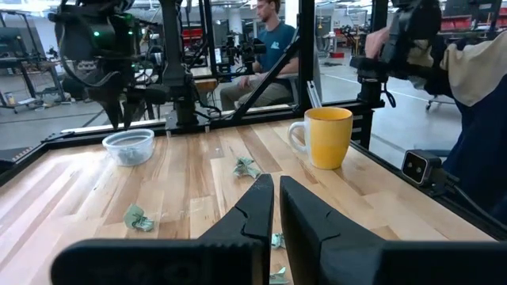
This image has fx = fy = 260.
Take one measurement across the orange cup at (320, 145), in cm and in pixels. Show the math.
Physical size ≈ 11.9 cm
Edge pixels: (320, 108), (320, 168)
Apparent size = 168 − 108 = 60 px
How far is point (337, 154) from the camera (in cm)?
47.4
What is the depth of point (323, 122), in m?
0.45
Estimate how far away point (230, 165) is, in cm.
53.1
